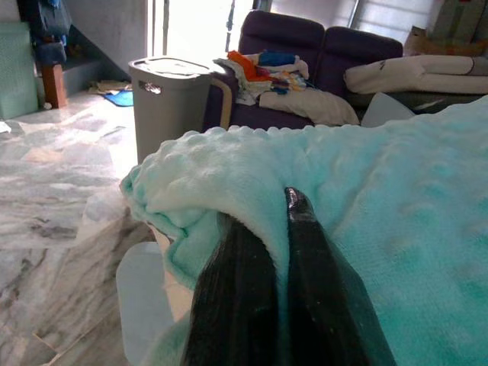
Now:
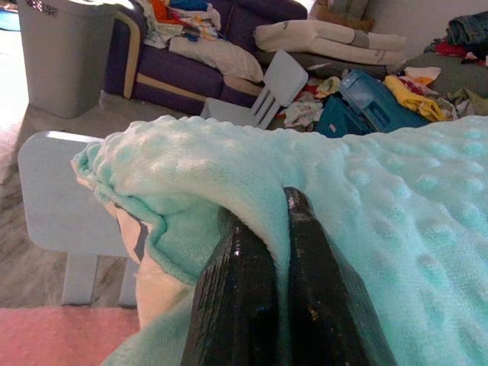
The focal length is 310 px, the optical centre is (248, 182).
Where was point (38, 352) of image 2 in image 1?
out of view
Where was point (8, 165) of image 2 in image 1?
[119, 231]
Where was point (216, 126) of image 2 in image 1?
moved
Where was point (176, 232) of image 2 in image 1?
moved
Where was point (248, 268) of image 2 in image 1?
on the gripper
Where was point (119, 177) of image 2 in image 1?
moved
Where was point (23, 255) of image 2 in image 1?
hidden
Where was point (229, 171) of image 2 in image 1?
moved
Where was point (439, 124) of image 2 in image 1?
out of view
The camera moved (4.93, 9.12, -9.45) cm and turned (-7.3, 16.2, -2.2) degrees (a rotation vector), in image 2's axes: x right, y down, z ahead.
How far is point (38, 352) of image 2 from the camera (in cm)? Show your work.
Match in image 1: out of view, so can't triangulate
Depth ≈ 47.0 cm
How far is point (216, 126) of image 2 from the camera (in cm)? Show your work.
Match in image 1: it moved, so can't triangulate
Depth ≈ 14.2 cm
